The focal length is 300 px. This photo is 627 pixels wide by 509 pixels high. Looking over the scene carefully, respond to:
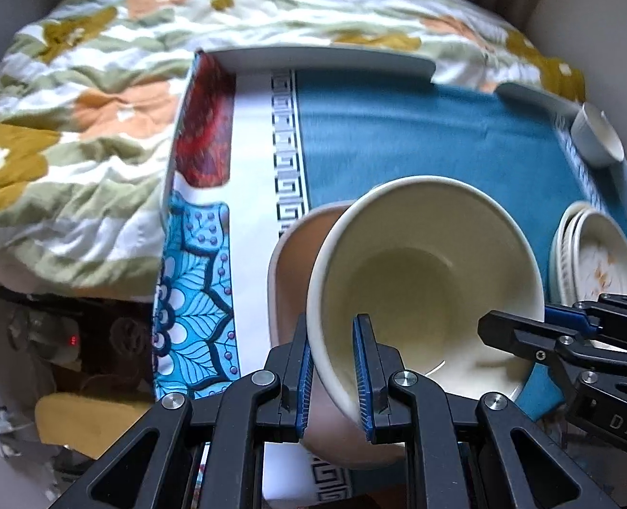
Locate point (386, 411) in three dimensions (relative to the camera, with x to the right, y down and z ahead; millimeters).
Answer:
(19, 42, 69)

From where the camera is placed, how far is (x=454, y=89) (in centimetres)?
29.7

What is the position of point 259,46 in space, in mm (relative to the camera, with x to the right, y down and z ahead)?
(-59, -208, 242)

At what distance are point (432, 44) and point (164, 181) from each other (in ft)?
2.264

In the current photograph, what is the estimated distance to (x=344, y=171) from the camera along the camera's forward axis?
0.802 feet

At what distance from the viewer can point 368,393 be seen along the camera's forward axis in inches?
2.99

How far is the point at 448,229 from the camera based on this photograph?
0.138 metres

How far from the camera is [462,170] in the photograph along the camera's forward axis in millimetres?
260

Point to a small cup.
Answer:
(596, 136)

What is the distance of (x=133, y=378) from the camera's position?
2.432 feet

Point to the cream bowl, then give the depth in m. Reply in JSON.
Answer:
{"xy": [424, 284], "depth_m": 0.153}

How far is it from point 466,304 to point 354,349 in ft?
0.266

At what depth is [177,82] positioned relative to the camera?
51.1cm

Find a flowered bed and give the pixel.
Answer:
(70, 97)

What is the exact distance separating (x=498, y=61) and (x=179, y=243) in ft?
3.188

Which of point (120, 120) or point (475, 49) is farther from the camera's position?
point (475, 49)

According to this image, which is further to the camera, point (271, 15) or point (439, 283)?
point (271, 15)

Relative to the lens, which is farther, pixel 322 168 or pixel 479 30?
pixel 479 30

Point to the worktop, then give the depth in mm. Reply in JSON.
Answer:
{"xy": [329, 56], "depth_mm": 264}

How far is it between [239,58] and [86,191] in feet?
1.077

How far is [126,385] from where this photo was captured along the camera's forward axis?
73.0 centimetres
